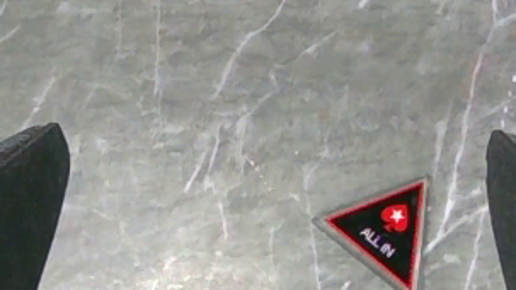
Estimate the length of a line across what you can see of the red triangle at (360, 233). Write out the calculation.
Physical size ≈ 5.2 cm
Edges: (326, 230), (423, 239)
Apparent size = √((423 - 326)² + (239 - 230)²) = 97 px
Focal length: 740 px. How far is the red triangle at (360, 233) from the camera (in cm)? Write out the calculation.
Distance = focal length · physical size / apparent size = 740 · 5.2 / 97 = 39.7 cm
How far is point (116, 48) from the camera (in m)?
0.434
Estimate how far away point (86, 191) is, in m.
0.404
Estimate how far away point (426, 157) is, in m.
0.419
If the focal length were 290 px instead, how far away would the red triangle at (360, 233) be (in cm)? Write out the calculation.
Distance = focal length · physical size / apparent size = 290 · 5.2 / 97 = 15.5 cm
